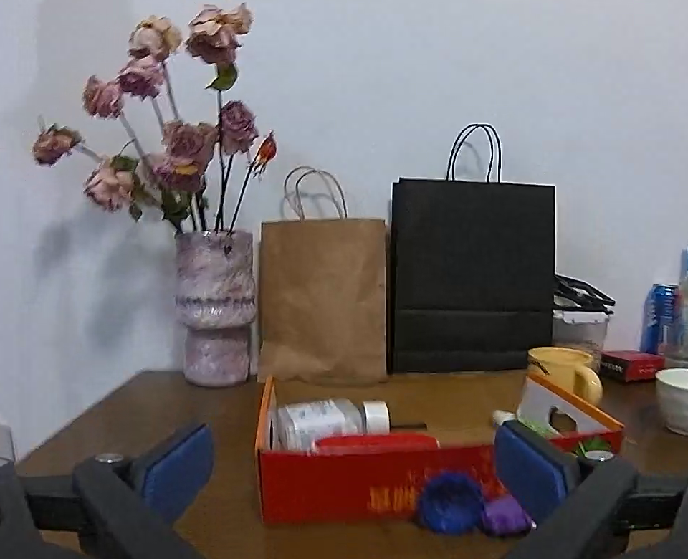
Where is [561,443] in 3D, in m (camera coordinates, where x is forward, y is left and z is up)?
(0.420, -0.187, -0.140)

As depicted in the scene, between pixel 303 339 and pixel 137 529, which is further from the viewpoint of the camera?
pixel 303 339

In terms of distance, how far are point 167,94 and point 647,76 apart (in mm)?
904

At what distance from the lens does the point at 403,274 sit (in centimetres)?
80.1

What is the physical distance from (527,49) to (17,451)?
1.291m

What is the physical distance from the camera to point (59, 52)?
878 millimetres

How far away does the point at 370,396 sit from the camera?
632 millimetres

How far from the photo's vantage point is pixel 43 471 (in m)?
0.464

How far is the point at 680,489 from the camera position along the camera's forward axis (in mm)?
81

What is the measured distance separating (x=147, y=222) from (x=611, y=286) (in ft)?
2.800

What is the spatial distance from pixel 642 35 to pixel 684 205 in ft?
1.143

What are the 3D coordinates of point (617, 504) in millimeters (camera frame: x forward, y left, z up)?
(77, -46, -38)

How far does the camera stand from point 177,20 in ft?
2.866

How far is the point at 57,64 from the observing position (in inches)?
34.64

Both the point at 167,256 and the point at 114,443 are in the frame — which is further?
the point at 167,256

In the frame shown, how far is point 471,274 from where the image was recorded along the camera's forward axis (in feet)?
2.612

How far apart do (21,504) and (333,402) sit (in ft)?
1.752

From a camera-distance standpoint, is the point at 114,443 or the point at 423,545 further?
the point at 114,443

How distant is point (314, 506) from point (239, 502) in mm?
85

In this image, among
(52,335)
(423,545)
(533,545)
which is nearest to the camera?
(533,545)

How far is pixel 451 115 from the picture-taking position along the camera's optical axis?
0.884 metres

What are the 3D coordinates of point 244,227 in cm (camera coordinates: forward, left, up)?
(90.2, 17.0, 8.9)

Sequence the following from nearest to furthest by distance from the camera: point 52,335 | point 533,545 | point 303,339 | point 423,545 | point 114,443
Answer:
point 533,545
point 423,545
point 114,443
point 303,339
point 52,335
